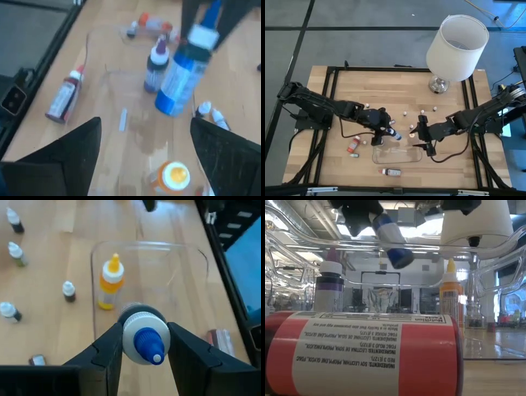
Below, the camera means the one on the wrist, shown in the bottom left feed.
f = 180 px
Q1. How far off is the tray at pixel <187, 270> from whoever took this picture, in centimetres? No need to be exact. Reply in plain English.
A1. The tray at pixel <187, 270> sits 39 centimetres from the camera.

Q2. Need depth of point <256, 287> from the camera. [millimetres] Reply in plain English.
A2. The range from the camera to point <256, 287> is 1630 millimetres.

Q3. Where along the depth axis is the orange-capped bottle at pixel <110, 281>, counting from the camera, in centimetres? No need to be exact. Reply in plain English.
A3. In camera coordinates, the orange-capped bottle at pixel <110, 281> has a depth of 23 centimetres.

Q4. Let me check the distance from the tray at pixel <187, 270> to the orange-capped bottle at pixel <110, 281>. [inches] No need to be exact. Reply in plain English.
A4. Measured in 3D, the distance from the tray at pixel <187, 270> to the orange-capped bottle at pixel <110, 281> is 9 inches.

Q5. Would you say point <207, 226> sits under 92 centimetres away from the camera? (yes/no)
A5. Yes.

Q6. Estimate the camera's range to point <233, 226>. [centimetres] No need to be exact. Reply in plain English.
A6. In this image, the depth of point <233, 226> is roughly 62 centimetres.

